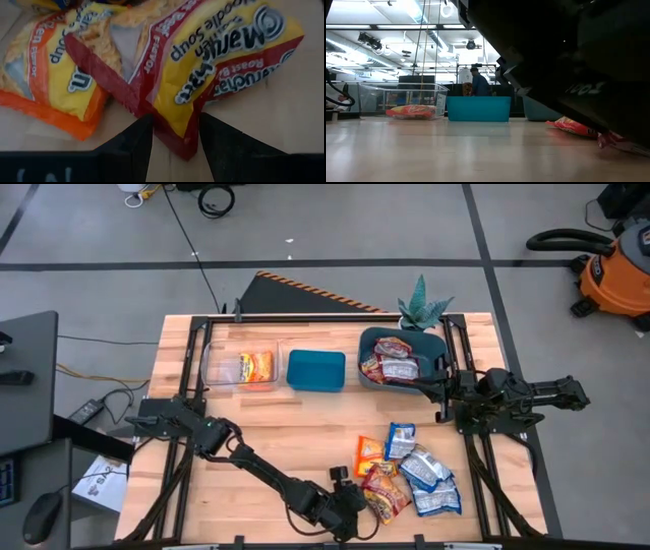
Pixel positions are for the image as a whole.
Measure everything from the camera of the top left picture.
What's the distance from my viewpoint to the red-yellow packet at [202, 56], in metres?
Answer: Approx. 0.096 metres
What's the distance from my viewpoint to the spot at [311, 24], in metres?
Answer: Approx. 0.149 metres
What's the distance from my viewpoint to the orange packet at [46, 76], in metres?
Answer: Approx. 0.119 metres
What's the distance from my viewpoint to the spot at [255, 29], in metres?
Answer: Approx. 0.096 metres
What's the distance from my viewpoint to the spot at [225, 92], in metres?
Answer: Approx. 0.108 metres
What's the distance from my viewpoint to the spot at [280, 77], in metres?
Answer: Approx. 0.130 metres
